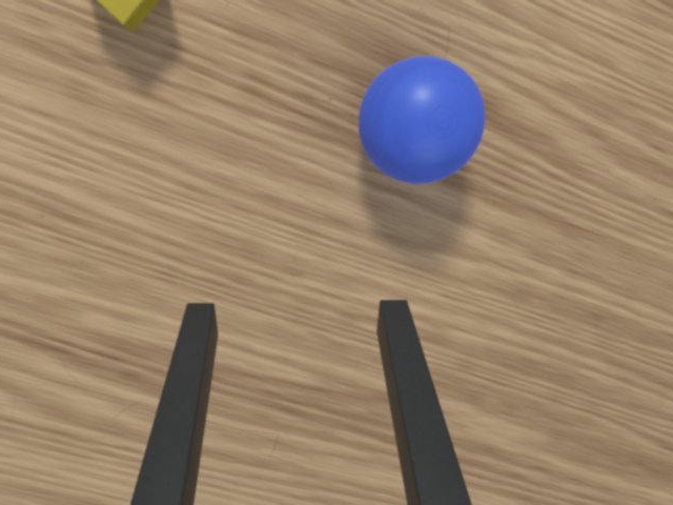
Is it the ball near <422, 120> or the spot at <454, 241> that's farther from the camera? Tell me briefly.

The spot at <454, 241> is the farther one.

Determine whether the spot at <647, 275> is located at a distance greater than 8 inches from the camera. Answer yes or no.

Yes.

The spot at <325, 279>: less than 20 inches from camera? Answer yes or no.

Yes.

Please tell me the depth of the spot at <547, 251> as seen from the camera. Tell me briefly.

Maybe 12.6 inches.

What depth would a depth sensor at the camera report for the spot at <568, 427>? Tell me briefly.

It's roughly 13.9 inches from the lens.

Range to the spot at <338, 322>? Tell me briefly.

12.1 inches, roughly.

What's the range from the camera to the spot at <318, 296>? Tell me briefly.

11.8 inches.

